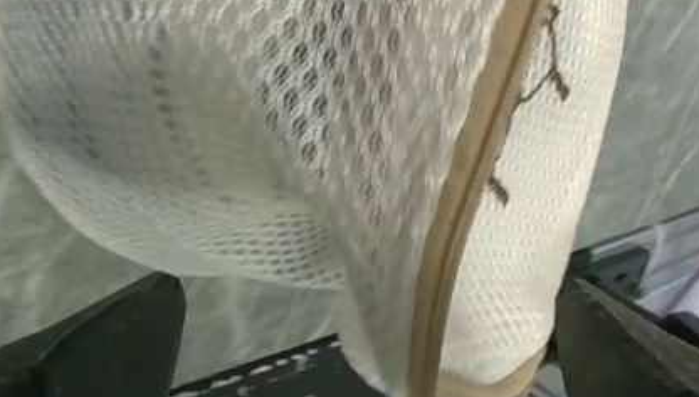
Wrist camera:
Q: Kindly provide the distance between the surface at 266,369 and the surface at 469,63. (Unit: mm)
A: 249 mm.
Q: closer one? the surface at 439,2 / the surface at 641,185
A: The surface at 439,2.
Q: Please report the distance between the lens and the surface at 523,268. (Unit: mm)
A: 219 mm.
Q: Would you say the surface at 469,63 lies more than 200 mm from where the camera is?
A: No.
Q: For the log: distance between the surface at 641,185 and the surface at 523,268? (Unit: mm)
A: 340 mm.
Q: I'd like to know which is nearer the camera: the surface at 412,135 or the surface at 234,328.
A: The surface at 412,135.
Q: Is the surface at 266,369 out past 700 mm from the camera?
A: No.
